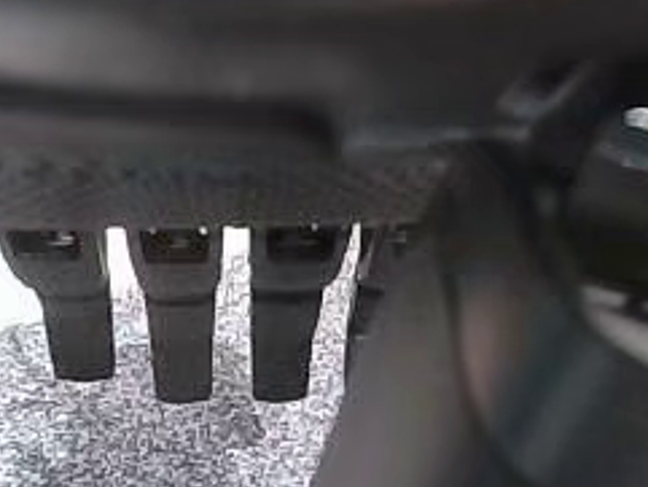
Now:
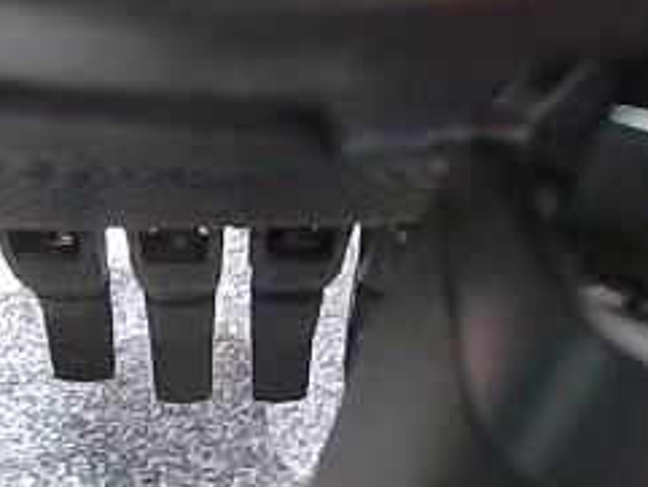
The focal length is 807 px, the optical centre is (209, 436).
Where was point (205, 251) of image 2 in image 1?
on the gripper
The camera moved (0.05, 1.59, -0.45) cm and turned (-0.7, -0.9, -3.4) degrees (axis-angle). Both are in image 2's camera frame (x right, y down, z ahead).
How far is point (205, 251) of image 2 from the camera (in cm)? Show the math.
Match in image 1: it moves with the camera, so can't triangulate
Estimated depth: about 14.0 cm
